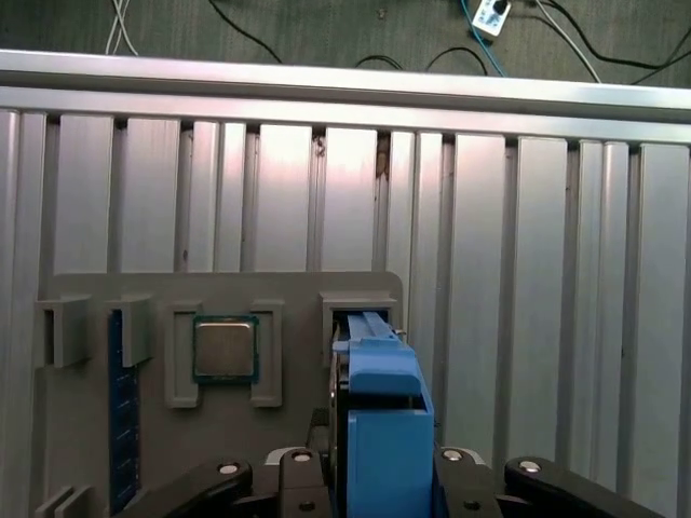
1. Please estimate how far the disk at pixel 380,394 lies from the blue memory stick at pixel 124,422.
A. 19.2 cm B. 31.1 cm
A
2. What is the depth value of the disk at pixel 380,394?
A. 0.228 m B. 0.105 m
B
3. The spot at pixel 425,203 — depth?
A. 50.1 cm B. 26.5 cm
B
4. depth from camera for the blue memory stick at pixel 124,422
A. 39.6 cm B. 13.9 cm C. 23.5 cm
C
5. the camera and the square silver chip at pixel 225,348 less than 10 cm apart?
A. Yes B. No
B
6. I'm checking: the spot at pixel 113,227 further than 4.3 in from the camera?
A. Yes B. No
A
